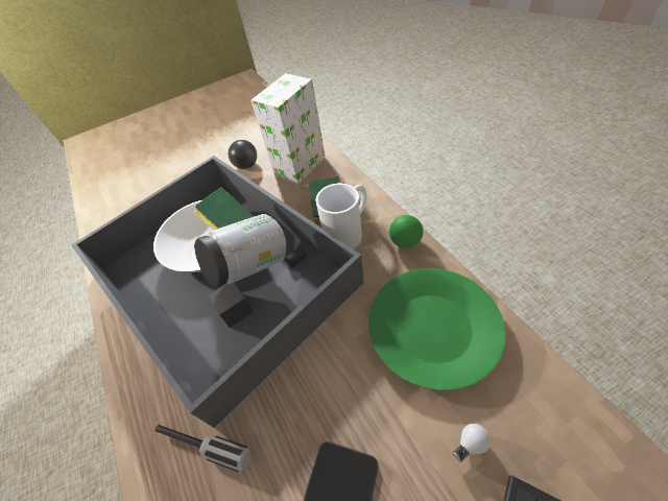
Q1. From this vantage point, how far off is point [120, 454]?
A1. 18.9 inches.

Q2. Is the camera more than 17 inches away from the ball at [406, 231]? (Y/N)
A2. Y.

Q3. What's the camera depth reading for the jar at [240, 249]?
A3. 20.1 inches.

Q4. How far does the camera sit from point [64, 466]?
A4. 42.2 inches.

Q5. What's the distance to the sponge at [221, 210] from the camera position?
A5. 23.9 inches.

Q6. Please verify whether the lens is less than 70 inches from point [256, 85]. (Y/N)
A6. Y.

